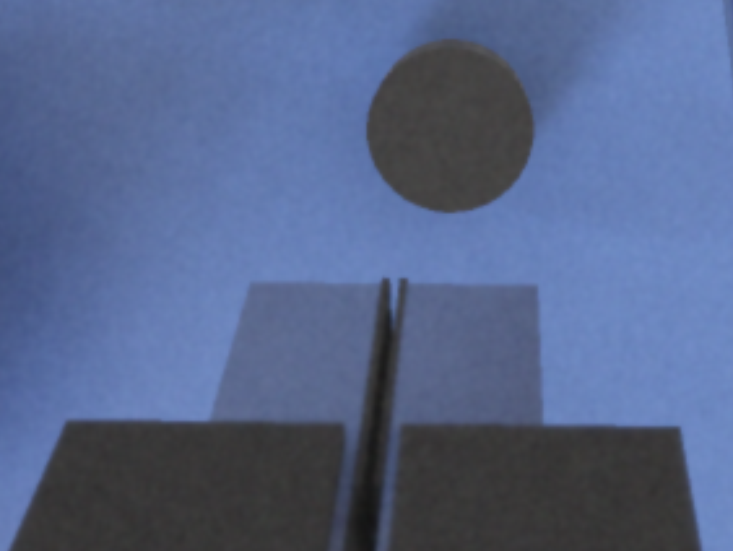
Query: At what distance from the camera does the point at (710, 318) appear? Use cm. Round it. Format: JSON
Result: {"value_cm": 22}
Query: At what distance from the camera does the cap near (450, 126) appear? Use cm. Round it. Format: JSON
Result: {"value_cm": 20}
Query: At what distance from the camera does the point at (528, 6) appear? Use cm. Round it. Format: JSON
Result: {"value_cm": 20}
Query: At what distance from the camera does the point at (19, 484) appear? Use cm. Round it. Format: JSON
Result: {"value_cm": 24}
Query: At what distance from the camera does the point at (128, 417) appear? Use cm. Round it. Format: JSON
Result: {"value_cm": 23}
